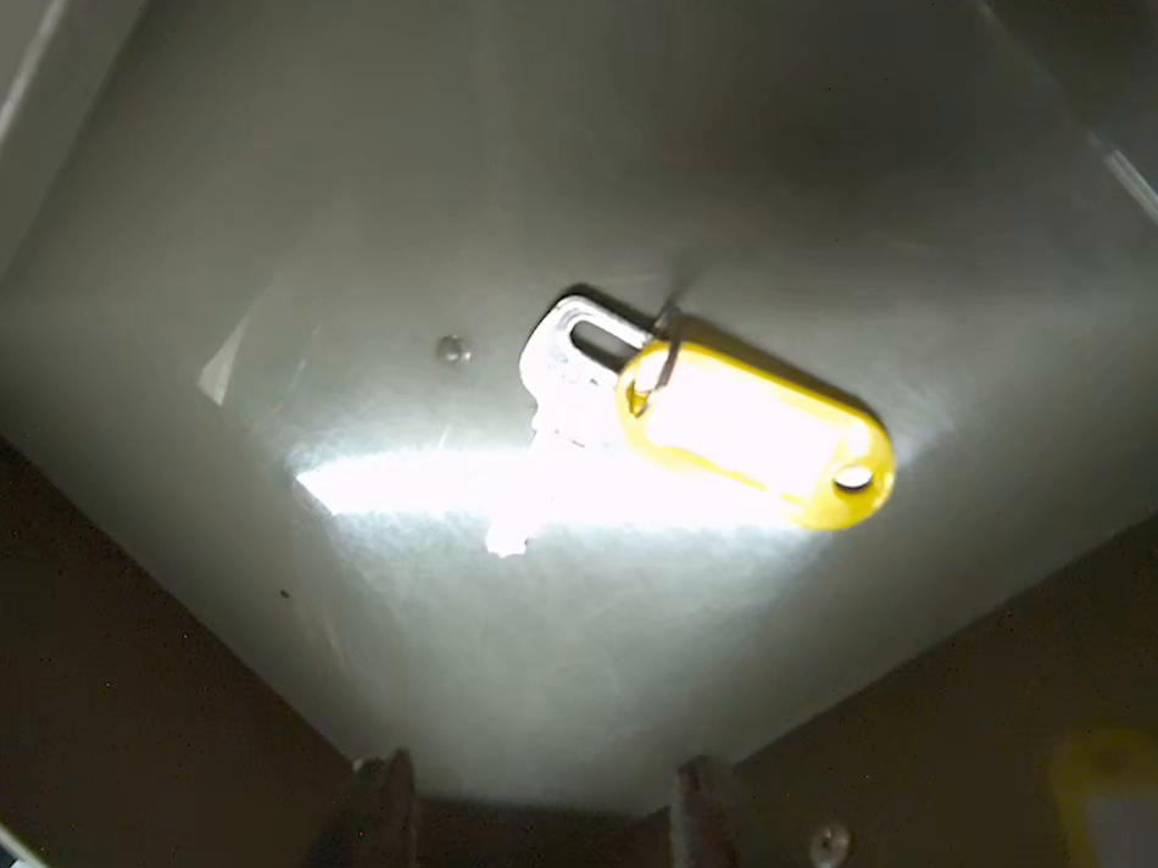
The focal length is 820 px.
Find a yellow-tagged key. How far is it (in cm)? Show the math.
Position in the image: (712, 412)
Endpoints: (621, 373), (889, 492)
Size in the image = √((889 - 621)² + (492 - 373)²) = 293 px
Physical size ≈ 5.0 cm
Depth = focal length · physical size / size in the image = 820 · 5.0 / 293 = 14.0 cm
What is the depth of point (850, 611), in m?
0.151
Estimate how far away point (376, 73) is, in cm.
13.7
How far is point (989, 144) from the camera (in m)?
0.120
